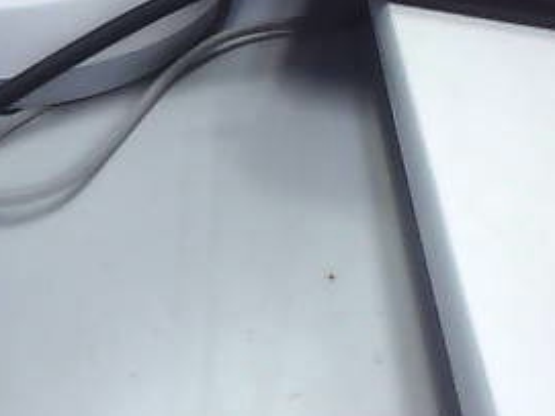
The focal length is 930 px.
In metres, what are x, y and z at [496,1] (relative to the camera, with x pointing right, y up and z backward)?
(0.066, 0.063, -0.292)

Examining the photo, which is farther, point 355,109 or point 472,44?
point 355,109

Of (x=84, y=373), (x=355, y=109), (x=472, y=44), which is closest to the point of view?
(x=84, y=373)

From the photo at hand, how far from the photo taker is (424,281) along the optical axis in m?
0.273

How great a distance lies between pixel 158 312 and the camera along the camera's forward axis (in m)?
0.254

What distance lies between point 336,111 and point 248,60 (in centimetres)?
4.5

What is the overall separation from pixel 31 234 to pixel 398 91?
0.115 meters

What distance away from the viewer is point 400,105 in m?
0.262

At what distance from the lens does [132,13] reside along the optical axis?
313 millimetres

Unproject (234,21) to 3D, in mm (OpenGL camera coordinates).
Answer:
(-17, 77, -380)

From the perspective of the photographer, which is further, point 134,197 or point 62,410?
point 134,197

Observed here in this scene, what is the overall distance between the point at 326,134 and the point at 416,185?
0.293ft

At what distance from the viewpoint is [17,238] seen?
272mm

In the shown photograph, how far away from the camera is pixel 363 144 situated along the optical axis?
1.055 ft

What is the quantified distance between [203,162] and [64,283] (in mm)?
71

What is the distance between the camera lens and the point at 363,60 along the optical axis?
14.27 inches

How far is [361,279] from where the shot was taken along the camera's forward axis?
27.2 cm

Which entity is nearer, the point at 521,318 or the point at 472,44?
the point at 521,318

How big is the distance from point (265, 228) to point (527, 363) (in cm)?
11.1

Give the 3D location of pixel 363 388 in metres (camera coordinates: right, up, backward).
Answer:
(0.021, -0.045, -0.242)

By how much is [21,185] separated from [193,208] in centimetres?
5.7

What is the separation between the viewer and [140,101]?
328mm

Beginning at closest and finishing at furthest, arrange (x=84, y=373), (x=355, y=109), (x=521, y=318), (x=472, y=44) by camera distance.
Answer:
(x=521, y=318) < (x=84, y=373) < (x=472, y=44) < (x=355, y=109)
